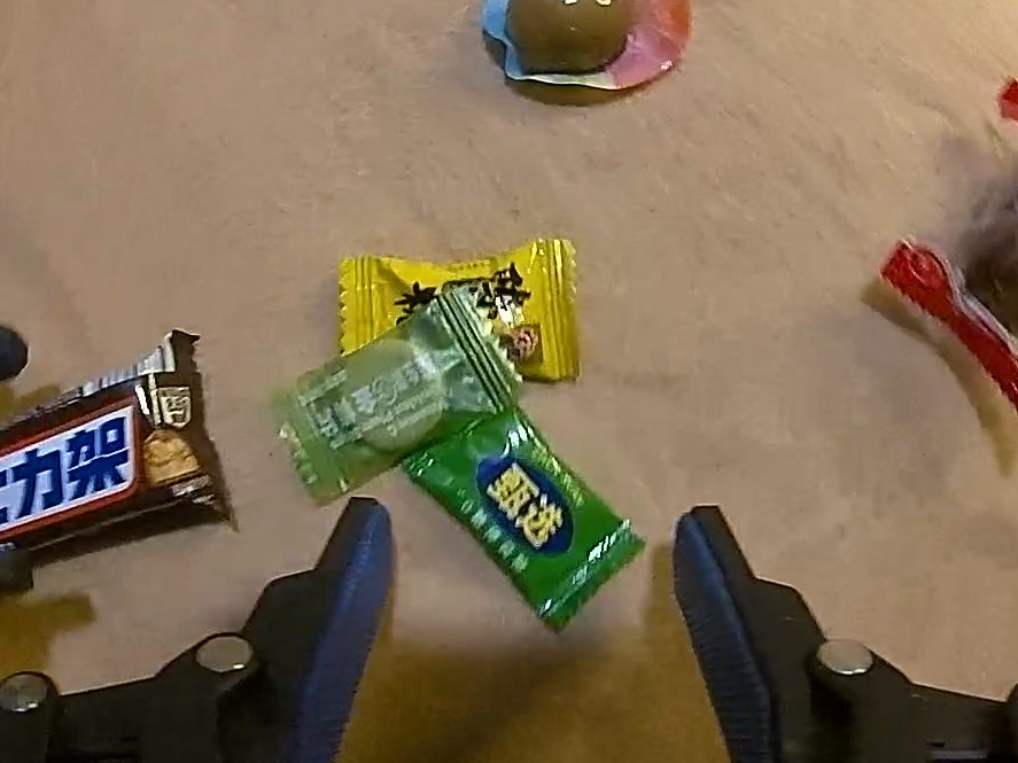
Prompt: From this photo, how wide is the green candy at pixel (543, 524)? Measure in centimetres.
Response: Something like 2.2 cm.

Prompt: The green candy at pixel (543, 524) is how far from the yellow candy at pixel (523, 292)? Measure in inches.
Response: roughly 1.8 in

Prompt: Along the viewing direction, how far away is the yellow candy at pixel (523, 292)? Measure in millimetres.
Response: I'd estimate 137 mm.

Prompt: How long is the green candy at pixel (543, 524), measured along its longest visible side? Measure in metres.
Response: Best guess, 0.041 m.

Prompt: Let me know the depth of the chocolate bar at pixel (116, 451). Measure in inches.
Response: Its depth is about 4.7 in.

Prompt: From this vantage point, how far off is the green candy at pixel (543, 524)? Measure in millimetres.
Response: That's 132 mm.

